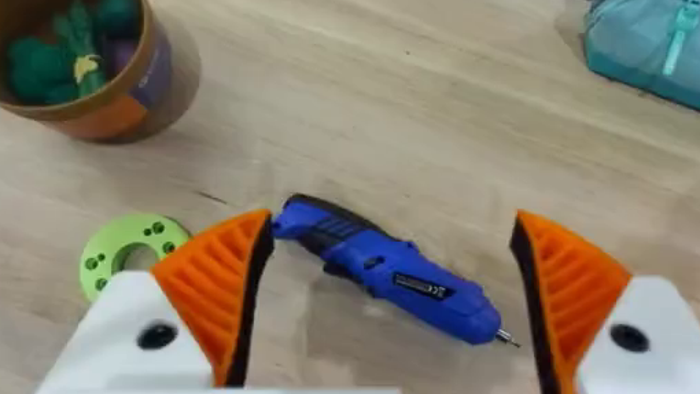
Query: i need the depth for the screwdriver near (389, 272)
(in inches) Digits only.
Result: 15.5
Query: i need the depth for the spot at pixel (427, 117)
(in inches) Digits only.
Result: 18.4
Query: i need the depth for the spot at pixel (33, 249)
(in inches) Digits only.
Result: 17.2
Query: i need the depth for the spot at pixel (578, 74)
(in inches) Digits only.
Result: 18.8
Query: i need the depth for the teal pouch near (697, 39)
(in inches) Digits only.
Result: 16.1
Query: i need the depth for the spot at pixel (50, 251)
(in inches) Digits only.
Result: 17.2
